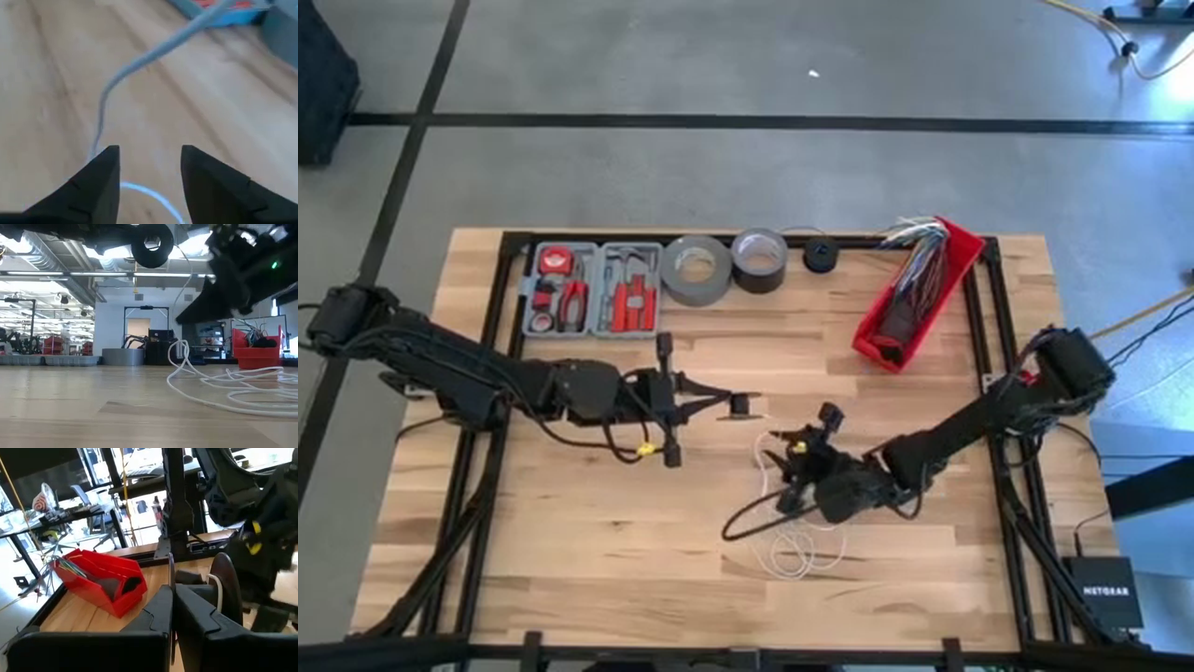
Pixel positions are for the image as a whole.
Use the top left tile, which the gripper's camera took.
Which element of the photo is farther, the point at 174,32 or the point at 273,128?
the point at 174,32

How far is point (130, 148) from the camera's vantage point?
21.7 centimetres

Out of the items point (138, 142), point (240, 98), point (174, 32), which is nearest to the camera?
point (138, 142)

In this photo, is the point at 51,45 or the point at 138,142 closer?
the point at 138,142

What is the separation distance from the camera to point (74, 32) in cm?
32.0

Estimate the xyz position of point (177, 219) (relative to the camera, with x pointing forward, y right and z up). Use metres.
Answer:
(0.180, 0.019, -0.071)

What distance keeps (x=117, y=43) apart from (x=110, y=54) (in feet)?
0.094

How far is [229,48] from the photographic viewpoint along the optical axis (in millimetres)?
366

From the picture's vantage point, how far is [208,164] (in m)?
0.086

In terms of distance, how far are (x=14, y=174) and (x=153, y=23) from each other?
0.895ft

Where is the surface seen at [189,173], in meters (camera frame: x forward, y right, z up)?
(0.095, 0.014, -0.021)

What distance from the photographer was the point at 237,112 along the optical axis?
0.273m

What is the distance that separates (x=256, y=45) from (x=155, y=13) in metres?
0.150

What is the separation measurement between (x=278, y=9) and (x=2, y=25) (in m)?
0.353

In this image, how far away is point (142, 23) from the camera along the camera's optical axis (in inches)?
14.43

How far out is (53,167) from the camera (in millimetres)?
190

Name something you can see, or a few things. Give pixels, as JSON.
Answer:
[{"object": "white cord", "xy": [101, 107]}]

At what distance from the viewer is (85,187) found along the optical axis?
66mm
